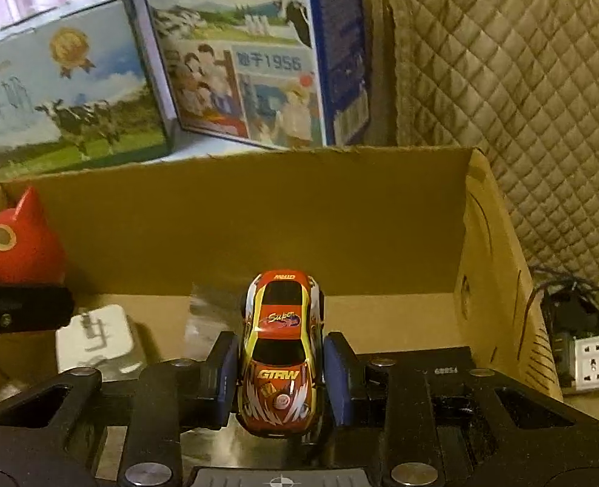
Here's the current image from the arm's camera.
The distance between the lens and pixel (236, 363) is 12.6 cm.
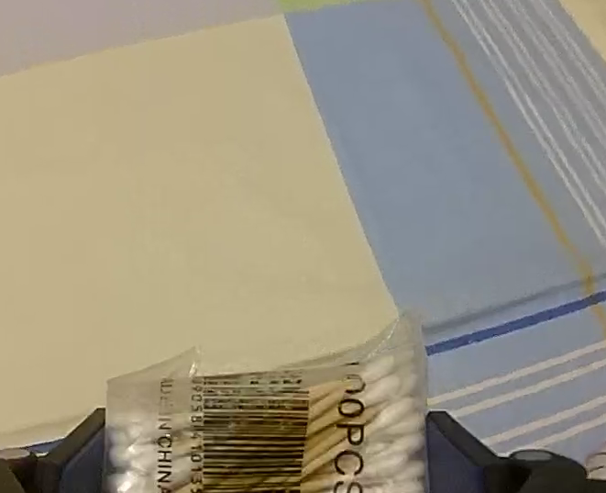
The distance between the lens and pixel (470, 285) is 22.4 cm.
